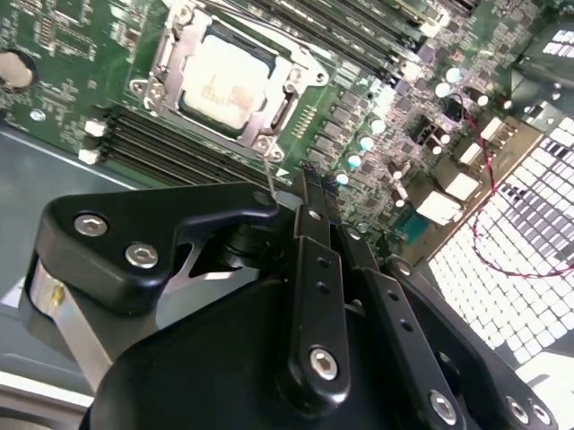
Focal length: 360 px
the vent grille at column 511, row 243 range from camera: 0.180 meters
the cpu cover at column 285, row 94 range from camera: 0.211 meters
point column 482, row 229 range from camera: 0.202 meters
point column 199, row 140 range from camera: 0.229 meters
